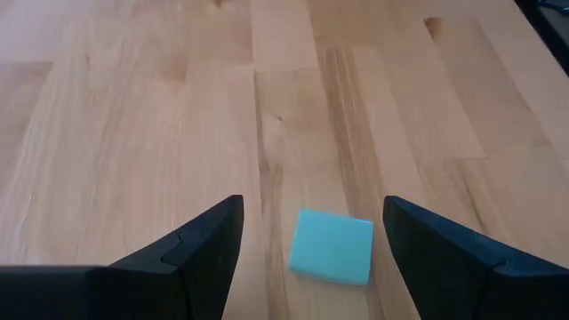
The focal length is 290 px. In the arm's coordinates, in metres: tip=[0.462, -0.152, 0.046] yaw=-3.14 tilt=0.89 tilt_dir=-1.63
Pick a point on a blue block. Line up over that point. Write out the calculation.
Blue block: at (331, 253)
Spot straight below the gripper: (305, 235)
Error right in the image ~ 0.011 m
Error up in the image ~ -0.008 m
Image right, in the arm's axes = (cos(yaw), sin(yaw)) = (cos(-3.14), sin(-3.14)) = (-1.000, -0.002)
Image up, in the arm's axes = (-sin(yaw), cos(yaw)) = (0.002, -1.000)
Move = error right * image right + error up * image up = 0.011 * (-1.000, -0.002) + (-0.008) * (0.002, -1.000) = (-0.011, 0.008) m
New position = tip + move = (0.462, -0.152) + (-0.011, 0.008) = (0.451, -0.144) m
Distance to move = sqrt((-0.011)**2 + 0.008**2) = 0.014 m
Lined up to begin with (within 0.02 m)? 0.014 < 0.02, so yes
